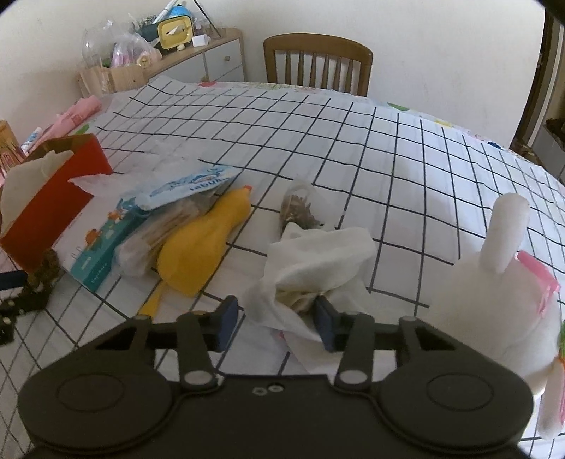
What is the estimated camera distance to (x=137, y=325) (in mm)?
79

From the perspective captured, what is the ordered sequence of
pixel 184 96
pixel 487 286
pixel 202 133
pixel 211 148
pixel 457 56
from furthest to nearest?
pixel 457 56
pixel 184 96
pixel 202 133
pixel 211 148
pixel 487 286

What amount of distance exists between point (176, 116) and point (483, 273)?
45.0 cm

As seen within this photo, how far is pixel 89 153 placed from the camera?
252 mm

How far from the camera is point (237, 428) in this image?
0.041 meters

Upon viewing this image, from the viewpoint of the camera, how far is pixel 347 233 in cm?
18.8

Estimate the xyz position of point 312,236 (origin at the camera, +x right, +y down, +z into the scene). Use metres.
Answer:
(0.026, -0.003, 0.187)

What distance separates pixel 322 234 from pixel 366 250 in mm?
34

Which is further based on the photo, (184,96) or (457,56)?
(457,56)

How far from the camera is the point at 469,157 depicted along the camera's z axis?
0.286 m

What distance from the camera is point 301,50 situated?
32.37 inches

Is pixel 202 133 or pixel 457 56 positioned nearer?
pixel 202 133

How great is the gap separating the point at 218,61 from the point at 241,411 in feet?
3.524

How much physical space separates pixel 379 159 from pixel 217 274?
219 mm

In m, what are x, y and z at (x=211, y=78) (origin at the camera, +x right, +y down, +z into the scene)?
(-0.238, -0.596, 0.817)

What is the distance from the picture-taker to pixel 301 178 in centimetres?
26.2

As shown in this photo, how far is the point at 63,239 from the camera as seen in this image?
202 millimetres

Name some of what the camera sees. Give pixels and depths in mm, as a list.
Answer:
- crumpled white cloth [318,258]: 152 mm
- white plush bunny [494,311]: 89 mm
- yellow soft toy [201,247]: 179 mm
